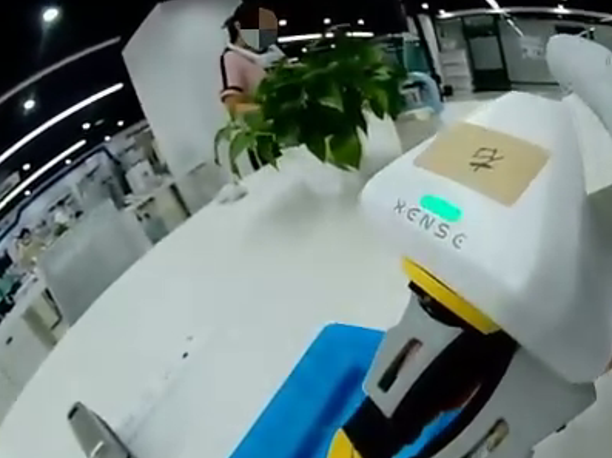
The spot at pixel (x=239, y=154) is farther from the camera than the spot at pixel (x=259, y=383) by 28.5 cm.
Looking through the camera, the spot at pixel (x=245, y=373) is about 32.2 cm away.
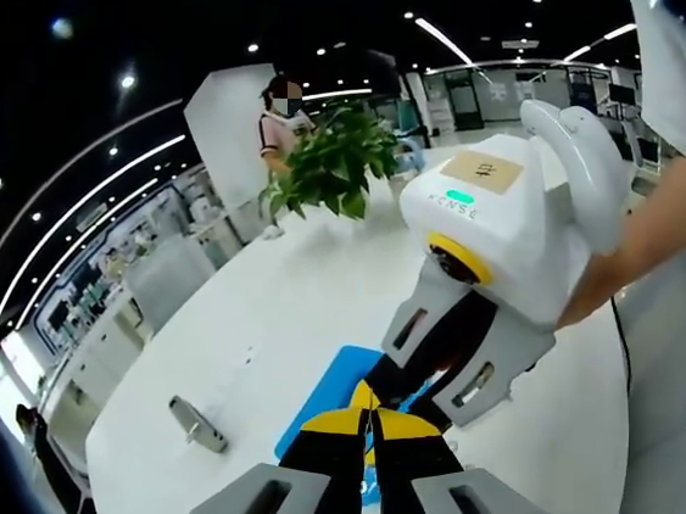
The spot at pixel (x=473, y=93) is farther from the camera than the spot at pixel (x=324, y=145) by 353.8 cm.
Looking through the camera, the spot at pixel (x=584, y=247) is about 5.8 cm away.
